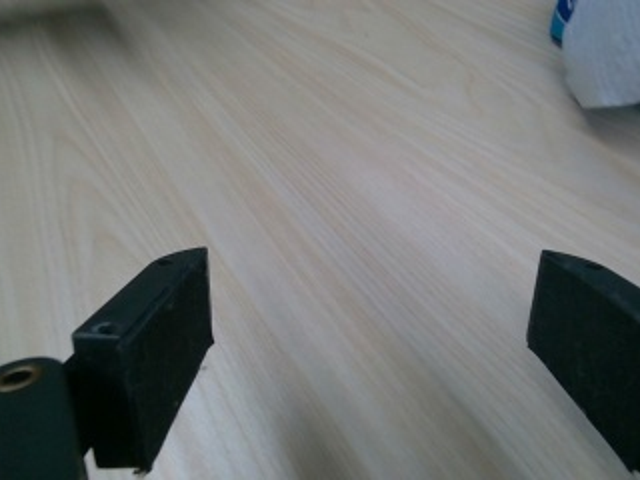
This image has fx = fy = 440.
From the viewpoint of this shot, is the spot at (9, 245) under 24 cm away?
Yes.
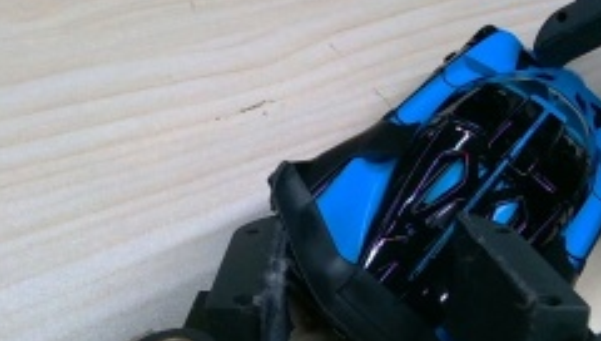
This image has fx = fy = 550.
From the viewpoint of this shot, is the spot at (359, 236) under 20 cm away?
Yes.
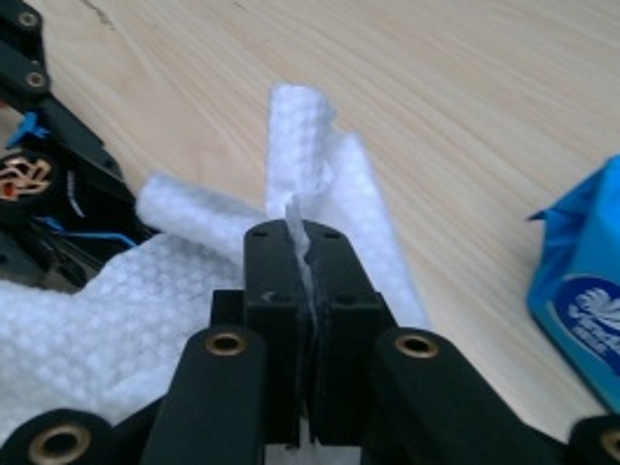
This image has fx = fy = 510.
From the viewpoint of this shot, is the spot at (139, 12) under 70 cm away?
Yes.
